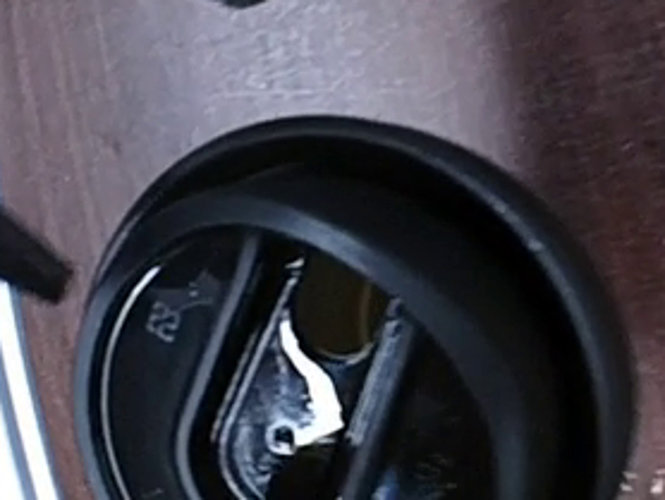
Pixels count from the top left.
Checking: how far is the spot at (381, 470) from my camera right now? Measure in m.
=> approx. 0.100 m
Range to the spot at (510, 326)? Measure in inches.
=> approx. 3.8 in
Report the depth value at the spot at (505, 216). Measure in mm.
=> approx. 101 mm
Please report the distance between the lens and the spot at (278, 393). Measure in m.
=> approx. 0.108 m
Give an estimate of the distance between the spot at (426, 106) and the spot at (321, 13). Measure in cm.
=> approx. 4.3 cm
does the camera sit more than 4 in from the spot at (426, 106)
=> yes
